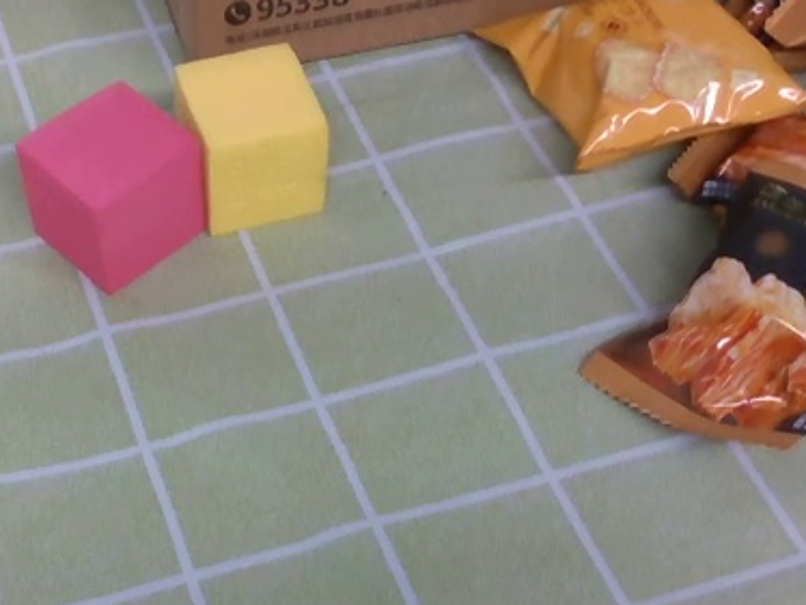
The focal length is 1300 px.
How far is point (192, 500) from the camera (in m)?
0.34
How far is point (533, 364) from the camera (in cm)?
36.4
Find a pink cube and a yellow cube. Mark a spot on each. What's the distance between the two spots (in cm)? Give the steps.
Pink cube: at (113, 169), depth ≈ 35.8 cm
Yellow cube: at (253, 106), depth ≈ 37.2 cm
Offset in the image plane ≈ 4.4 cm
Depth offset = 37.2 − 35.8 = 1.4 cm
Total distance = √(offset in the image plane² + depth offset²) = √(4.4² + 1.4²) = 4.6 cm
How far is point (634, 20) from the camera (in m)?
0.41
